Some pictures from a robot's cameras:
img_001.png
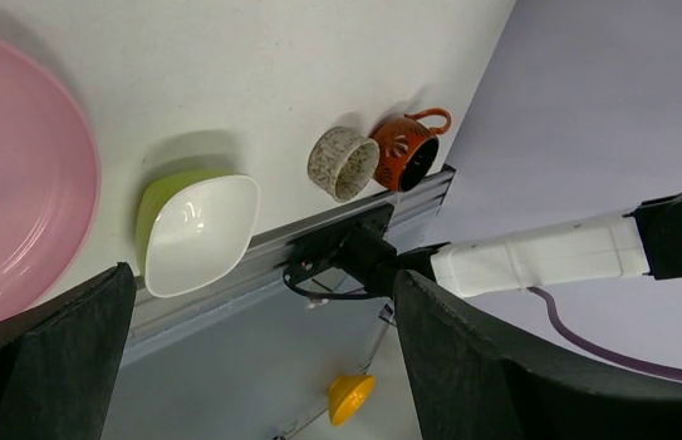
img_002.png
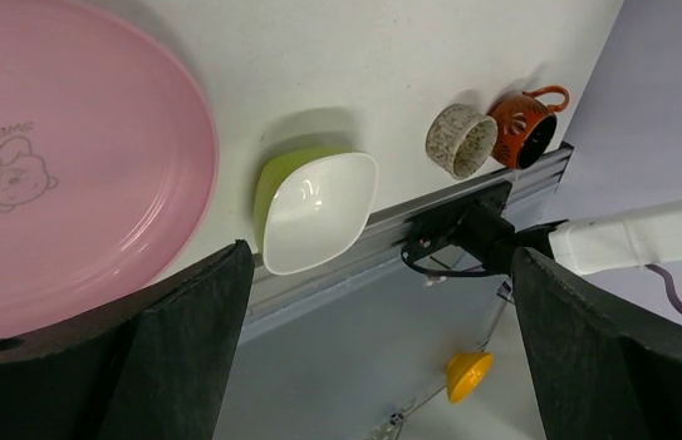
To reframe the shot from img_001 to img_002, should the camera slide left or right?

left

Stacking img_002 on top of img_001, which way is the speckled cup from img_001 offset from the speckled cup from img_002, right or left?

left

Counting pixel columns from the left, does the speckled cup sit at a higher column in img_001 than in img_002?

no

